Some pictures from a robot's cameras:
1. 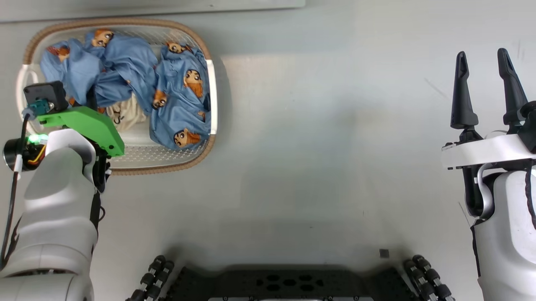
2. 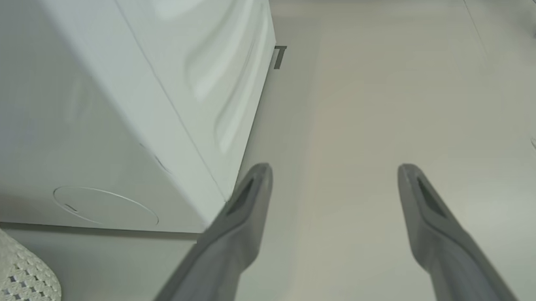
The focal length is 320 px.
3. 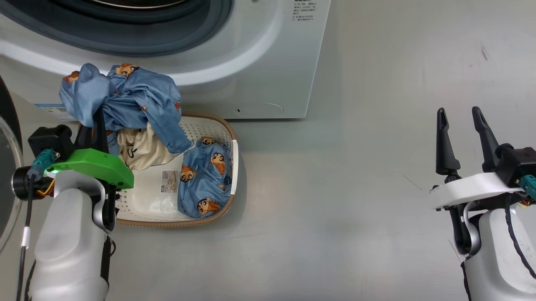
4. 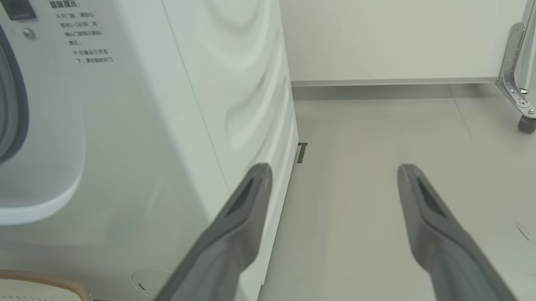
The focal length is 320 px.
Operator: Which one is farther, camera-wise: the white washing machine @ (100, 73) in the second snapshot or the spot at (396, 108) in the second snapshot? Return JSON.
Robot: {"estimate": "spot at (396, 108) in the second snapshot"}
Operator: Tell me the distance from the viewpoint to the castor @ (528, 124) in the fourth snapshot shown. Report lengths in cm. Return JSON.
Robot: {"estimate_cm": 75}
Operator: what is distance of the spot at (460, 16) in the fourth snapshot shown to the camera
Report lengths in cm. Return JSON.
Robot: {"estimate_cm": 83}
